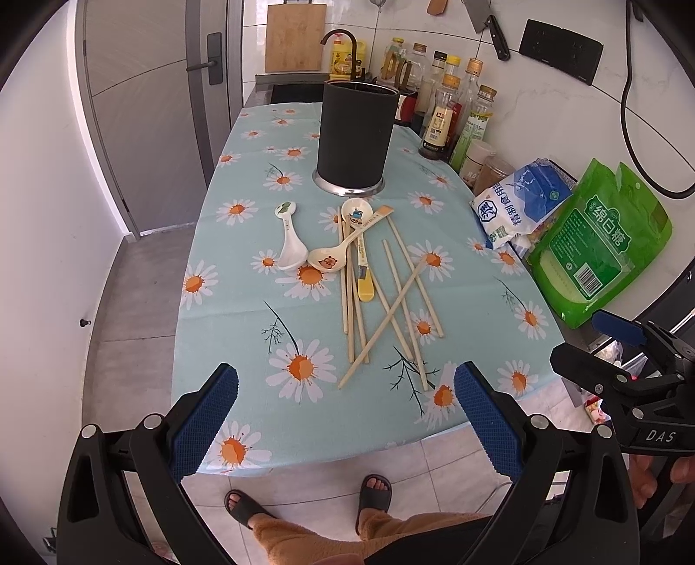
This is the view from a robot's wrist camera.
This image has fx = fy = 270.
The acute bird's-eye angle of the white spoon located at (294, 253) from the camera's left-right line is 78°.
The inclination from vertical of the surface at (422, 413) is 90°.
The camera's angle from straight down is 38°.
